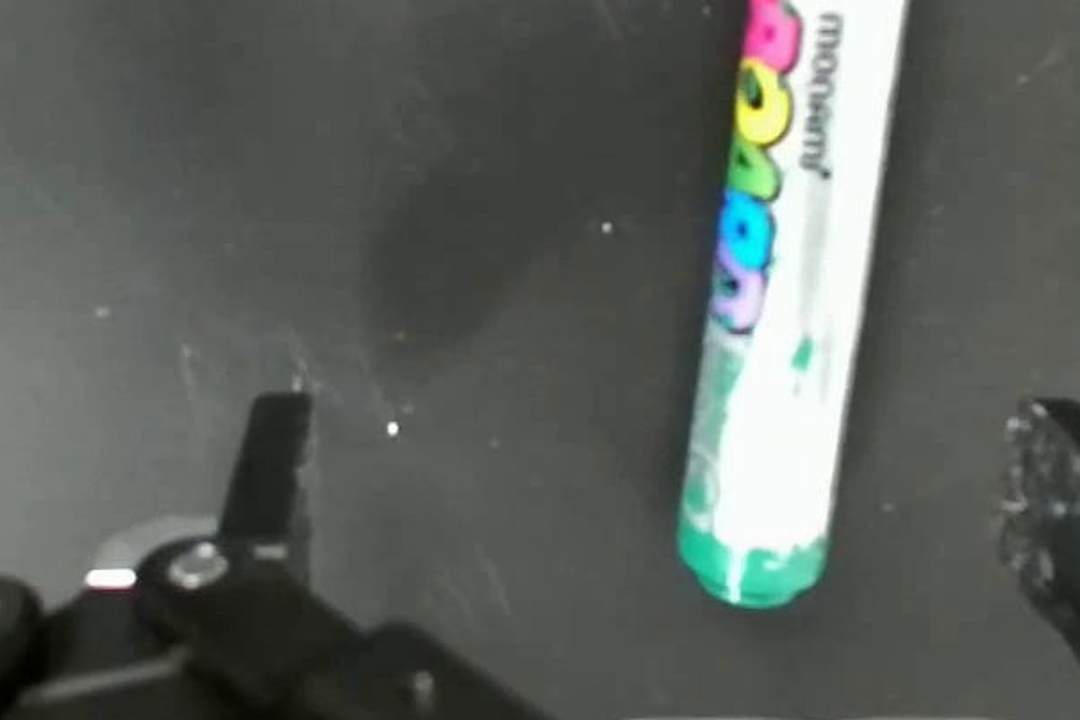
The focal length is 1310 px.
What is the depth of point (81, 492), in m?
0.185
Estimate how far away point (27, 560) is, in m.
0.189
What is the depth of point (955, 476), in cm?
19.1
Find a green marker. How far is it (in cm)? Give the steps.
Location: (818, 143)
Edge pixels: (733, 110), (889, 131)
Size in the image = √((889 − 733)² + (131 − 110)²) = 157 px
Physical size ≈ 1.8 cm
Depth = focal length × physical size / size in the image = 1310 × 1.8 / 157 = 15.0 cm
